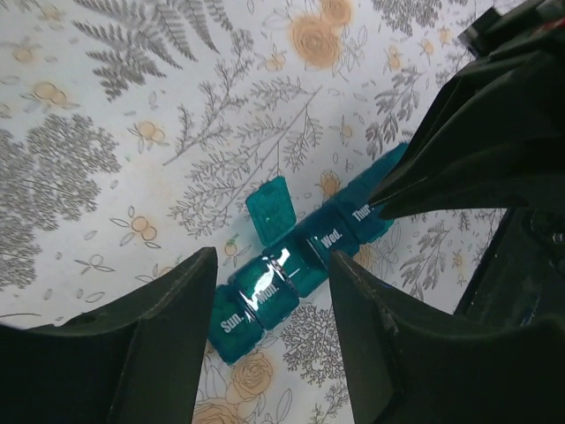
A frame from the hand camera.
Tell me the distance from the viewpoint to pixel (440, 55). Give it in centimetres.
32.6 centimetres
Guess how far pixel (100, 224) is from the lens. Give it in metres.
0.202 metres
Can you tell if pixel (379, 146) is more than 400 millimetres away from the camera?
no
